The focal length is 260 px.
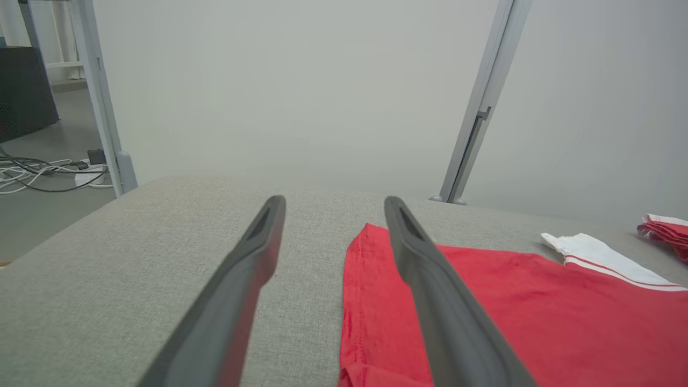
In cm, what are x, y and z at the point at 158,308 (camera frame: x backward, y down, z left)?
(-21.9, 10.7, 15.7)

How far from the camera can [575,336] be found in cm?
23.0

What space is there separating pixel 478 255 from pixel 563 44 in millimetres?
601

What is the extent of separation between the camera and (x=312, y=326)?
21.7 centimetres

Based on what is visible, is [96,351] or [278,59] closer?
[96,351]

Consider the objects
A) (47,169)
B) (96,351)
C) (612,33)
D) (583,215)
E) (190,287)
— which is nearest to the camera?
(96,351)

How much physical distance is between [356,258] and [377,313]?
0.232ft

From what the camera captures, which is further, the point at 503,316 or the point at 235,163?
the point at 235,163

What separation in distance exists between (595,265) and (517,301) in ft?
0.461

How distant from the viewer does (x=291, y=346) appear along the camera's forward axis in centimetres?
20.0

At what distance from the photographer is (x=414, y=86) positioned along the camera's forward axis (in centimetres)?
66.7

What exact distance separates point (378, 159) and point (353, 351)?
0.600 metres

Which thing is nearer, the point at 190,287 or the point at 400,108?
the point at 190,287

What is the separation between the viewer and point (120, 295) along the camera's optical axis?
0.745 ft

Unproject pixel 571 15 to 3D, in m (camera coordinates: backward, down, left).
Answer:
(-0.566, -0.372, -0.509)

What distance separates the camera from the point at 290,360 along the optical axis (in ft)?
0.628

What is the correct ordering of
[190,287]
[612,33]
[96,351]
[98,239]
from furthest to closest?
[612,33], [98,239], [190,287], [96,351]

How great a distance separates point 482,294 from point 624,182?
2.606ft

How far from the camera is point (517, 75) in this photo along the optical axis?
0.631m

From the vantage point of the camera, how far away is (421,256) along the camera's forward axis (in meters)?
0.074

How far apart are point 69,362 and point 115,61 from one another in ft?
2.845

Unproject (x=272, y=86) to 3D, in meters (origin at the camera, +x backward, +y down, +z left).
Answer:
(-0.709, -0.258, 0.191)

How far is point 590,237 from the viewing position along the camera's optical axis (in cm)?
40.4
